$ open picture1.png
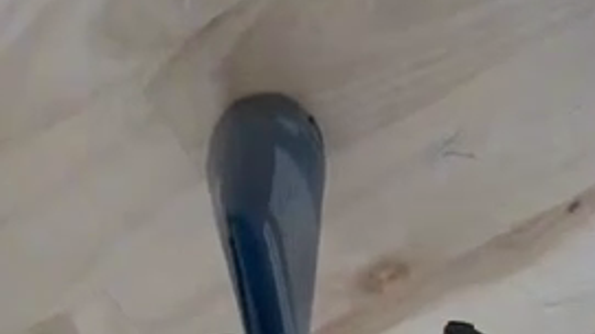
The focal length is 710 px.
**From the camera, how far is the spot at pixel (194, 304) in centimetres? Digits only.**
21.2

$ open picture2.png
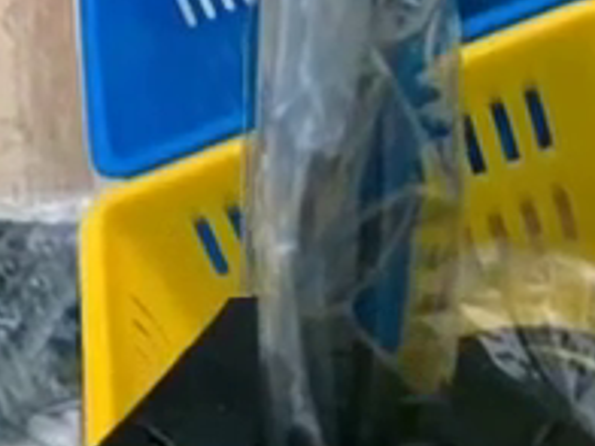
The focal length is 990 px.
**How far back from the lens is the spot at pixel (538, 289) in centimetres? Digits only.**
18.9

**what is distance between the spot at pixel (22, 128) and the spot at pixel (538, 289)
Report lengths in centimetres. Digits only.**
21.1

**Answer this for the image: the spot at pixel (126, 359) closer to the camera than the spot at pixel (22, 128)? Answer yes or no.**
Yes

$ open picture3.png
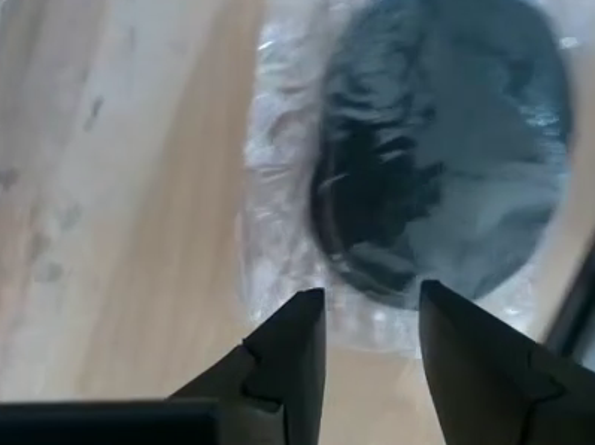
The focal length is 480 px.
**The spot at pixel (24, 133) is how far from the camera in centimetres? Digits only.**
12.9

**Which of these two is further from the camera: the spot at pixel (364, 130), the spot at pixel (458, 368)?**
spot at pixel (364, 130)

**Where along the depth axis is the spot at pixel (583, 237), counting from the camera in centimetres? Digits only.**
15.8

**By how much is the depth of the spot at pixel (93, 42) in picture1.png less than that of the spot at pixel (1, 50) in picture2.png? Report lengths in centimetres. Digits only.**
20.6

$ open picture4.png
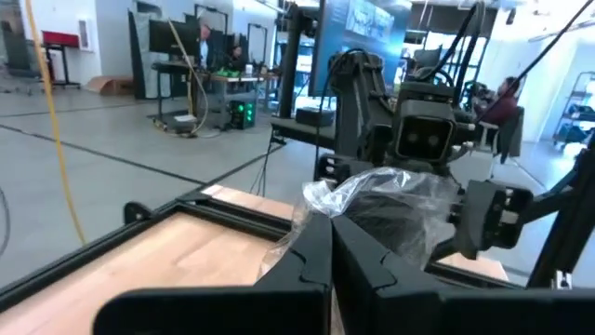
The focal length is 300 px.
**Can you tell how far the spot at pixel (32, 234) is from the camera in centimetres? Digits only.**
183.4

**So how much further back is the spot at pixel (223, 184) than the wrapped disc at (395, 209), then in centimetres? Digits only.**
278.8

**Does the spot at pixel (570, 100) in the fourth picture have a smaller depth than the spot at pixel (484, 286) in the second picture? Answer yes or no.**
No

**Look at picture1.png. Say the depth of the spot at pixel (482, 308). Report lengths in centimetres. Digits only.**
21.5

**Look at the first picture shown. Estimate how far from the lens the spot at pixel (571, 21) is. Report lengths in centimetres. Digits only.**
18.3

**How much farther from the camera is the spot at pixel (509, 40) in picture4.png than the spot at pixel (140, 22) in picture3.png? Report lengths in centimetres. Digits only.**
441.9

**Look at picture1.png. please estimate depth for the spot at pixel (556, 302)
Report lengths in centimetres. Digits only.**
21.5

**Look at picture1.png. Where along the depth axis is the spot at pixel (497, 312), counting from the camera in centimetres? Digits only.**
21.6

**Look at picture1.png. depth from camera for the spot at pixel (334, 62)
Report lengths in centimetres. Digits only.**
18.5

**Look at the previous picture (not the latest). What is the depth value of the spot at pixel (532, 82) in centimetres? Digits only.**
14.4

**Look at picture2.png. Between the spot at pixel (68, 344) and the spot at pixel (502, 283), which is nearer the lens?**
spot at pixel (502, 283)

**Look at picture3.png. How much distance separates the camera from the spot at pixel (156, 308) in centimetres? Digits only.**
14.3

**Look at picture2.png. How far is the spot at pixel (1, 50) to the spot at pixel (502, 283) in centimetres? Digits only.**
26.4

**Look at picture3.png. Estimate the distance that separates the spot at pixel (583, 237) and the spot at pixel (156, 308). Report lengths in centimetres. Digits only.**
14.0

